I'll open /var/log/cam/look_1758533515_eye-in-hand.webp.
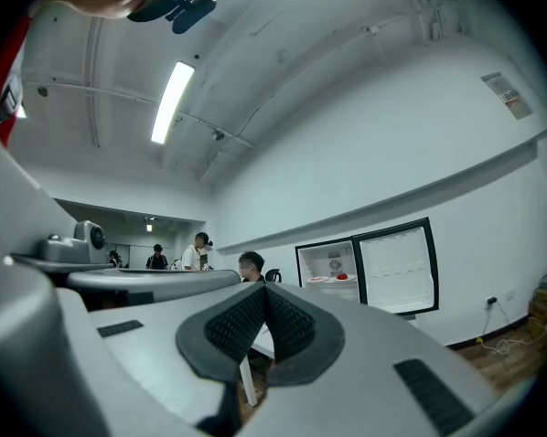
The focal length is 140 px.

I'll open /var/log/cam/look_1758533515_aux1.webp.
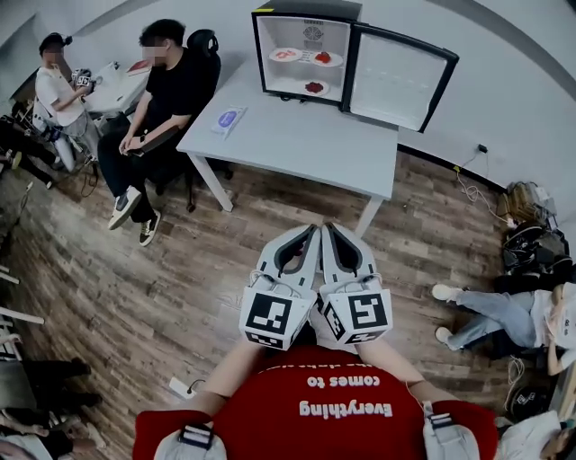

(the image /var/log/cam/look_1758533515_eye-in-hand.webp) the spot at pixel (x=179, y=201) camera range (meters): 2.7
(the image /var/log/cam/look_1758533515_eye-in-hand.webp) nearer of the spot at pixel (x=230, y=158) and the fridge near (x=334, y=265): fridge near (x=334, y=265)
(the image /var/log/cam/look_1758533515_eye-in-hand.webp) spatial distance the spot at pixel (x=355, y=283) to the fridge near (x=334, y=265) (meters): 0.2
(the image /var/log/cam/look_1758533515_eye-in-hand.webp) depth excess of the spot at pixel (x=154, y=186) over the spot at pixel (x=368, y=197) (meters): 1.3
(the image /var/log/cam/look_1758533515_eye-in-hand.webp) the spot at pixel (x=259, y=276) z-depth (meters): 1.4
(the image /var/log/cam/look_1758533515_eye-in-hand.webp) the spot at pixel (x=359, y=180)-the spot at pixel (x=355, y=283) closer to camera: spot at pixel (x=355, y=283)
